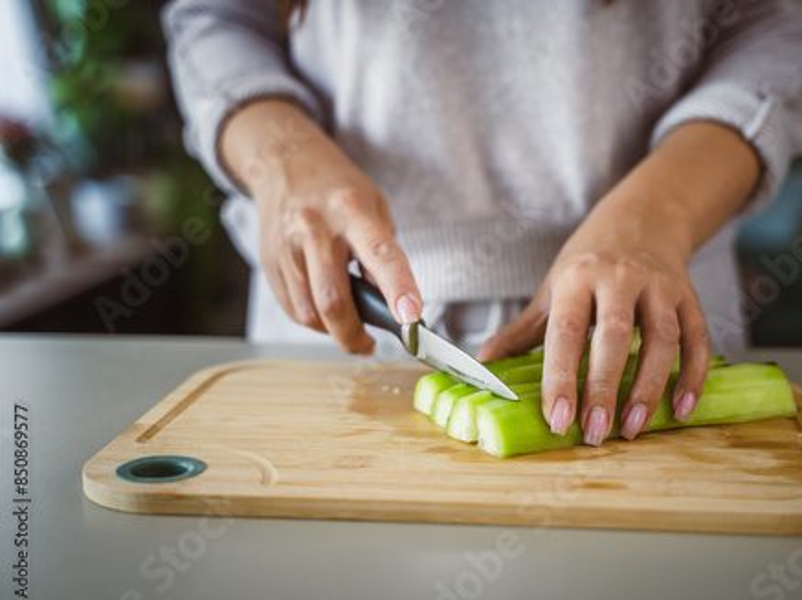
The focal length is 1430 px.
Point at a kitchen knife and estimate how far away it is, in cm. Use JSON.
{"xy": [426, 342], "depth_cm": 70.0}
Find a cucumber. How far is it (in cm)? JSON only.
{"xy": [709, 411], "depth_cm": 68.5}
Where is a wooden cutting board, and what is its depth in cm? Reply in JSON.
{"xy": [446, 477], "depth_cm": 61.8}
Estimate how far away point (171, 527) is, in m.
0.592
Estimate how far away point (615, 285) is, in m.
0.681
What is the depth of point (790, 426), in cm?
69.1
